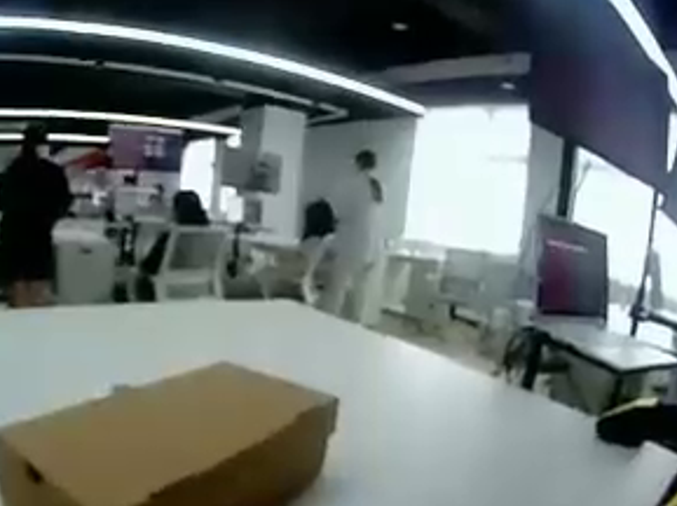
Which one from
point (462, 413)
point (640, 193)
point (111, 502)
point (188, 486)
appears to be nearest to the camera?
point (111, 502)

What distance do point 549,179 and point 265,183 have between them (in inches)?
115.74

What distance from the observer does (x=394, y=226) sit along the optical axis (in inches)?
236.17

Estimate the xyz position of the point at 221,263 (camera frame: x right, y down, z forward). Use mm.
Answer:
(-756, 60, 3160)

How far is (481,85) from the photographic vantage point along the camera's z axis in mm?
5108

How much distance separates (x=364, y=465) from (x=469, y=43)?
4.27 m

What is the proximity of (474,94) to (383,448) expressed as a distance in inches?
215.48

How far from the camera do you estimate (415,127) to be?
6053 mm

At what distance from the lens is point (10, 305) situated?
2.53 m

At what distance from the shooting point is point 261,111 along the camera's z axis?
640.6 centimetres

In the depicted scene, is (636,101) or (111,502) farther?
(636,101)

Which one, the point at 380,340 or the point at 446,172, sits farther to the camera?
the point at 446,172

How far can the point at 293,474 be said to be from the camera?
434 mm

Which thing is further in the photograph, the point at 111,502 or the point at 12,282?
the point at 12,282

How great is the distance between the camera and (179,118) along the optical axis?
665.0 cm

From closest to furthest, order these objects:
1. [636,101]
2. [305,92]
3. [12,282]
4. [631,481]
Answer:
[631,481], [636,101], [12,282], [305,92]

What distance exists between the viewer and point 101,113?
239.53 inches

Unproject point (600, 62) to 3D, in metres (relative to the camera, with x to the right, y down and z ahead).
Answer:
(0.641, -0.487, 1.017)

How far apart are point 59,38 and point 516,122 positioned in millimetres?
4832

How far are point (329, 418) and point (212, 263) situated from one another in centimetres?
270.8

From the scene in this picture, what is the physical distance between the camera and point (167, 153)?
3.60 meters

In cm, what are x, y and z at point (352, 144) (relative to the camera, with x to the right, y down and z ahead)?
(21.7, -147.3, 659.0)

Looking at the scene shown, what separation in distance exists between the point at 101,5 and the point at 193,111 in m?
3.37
